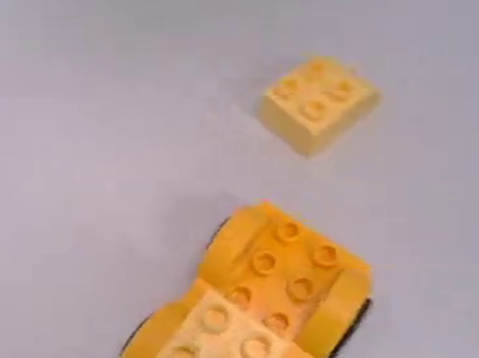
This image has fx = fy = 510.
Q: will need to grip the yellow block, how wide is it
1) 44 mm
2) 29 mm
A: 1
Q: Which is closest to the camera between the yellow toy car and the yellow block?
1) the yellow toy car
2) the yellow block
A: 1
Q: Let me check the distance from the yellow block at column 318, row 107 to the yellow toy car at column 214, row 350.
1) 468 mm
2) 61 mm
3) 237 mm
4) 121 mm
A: 4
